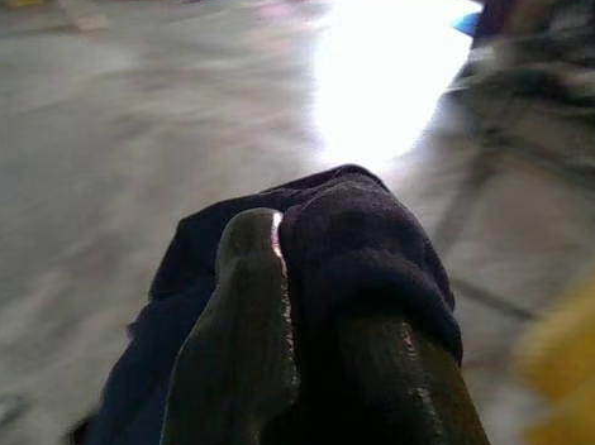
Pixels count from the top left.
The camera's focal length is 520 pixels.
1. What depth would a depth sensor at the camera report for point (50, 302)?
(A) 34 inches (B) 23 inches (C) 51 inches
(A) 34 inches
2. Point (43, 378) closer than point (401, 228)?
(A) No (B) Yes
(A) No
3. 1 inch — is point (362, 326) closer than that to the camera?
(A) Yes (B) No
(B) No
